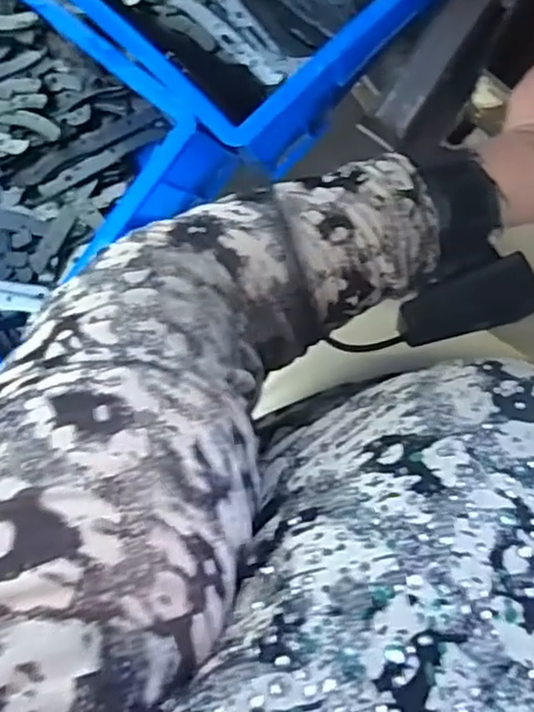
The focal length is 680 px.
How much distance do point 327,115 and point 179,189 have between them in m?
0.156

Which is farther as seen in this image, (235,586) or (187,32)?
(187,32)

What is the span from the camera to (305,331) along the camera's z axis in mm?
301

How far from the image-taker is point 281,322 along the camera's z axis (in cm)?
28.9

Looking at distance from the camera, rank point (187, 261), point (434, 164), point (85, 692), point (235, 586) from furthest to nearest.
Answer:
point (434, 164)
point (187, 261)
point (235, 586)
point (85, 692)

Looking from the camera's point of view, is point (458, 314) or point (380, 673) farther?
point (458, 314)

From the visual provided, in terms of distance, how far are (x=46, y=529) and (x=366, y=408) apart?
111 mm

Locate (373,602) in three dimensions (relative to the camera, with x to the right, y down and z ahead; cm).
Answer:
(2.5, 5.4, 16.0)

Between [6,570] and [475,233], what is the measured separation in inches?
9.92

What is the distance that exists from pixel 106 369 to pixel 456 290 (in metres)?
0.189

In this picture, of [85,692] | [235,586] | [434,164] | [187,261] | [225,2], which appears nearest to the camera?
[85,692]

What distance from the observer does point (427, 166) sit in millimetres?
309

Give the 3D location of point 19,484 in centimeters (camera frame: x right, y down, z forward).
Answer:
(-5.9, 3.0, 17.9)

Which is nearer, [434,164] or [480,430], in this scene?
[480,430]

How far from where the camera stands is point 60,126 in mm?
637

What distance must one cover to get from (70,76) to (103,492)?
551mm

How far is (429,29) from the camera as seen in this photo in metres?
0.539

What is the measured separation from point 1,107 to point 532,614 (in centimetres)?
63.1

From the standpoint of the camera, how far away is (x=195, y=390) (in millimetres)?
224

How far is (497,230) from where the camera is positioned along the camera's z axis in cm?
33.0

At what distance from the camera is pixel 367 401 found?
242mm

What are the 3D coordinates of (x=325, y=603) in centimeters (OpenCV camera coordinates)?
(1.4, 5.4, 16.0)

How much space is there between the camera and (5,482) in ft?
0.594
